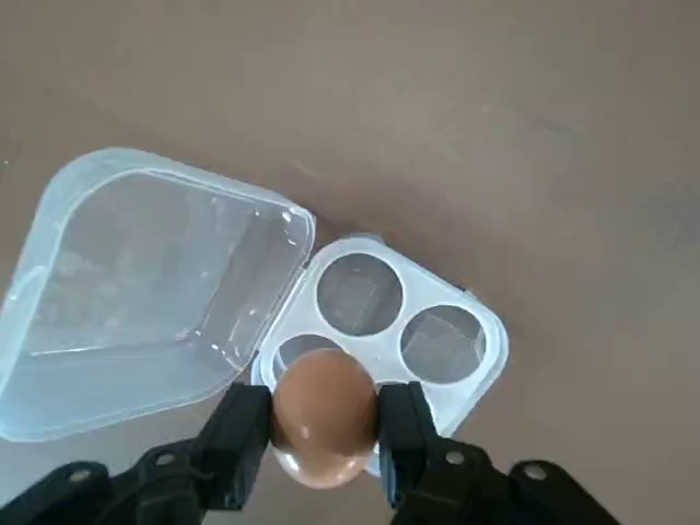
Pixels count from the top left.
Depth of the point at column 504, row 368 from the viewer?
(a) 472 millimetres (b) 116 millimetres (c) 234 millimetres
(c) 234 millimetres
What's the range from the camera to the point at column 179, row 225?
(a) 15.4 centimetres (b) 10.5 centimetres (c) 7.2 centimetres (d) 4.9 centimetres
(a) 15.4 centimetres
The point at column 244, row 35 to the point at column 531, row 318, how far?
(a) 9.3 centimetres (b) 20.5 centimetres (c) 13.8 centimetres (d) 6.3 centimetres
(b) 20.5 centimetres
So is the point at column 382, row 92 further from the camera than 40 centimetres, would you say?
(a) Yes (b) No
(b) No
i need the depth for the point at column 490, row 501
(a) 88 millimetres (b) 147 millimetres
(a) 88 millimetres
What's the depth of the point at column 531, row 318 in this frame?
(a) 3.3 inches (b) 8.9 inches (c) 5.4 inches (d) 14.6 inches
(b) 8.9 inches
